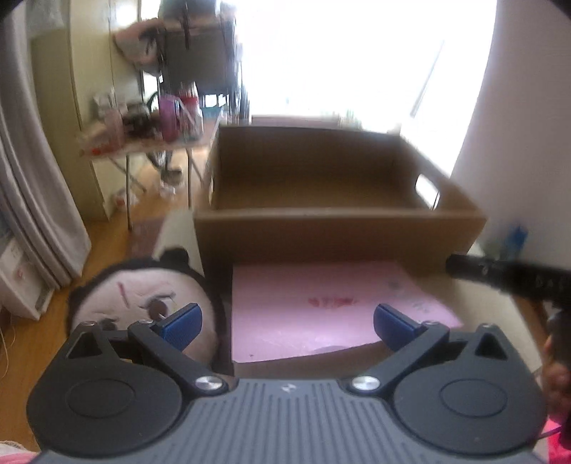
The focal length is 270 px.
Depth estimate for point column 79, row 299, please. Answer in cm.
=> Point column 79, row 299 sits about 19.1cm away.
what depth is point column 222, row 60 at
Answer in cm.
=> The depth is 110.8cm.
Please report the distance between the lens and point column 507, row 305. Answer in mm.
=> 328mm from the camera.
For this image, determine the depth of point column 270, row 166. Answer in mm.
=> Approximately 497mm.
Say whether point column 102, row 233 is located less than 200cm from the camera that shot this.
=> Yes.
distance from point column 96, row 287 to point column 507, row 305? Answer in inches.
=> I get 21.8in.
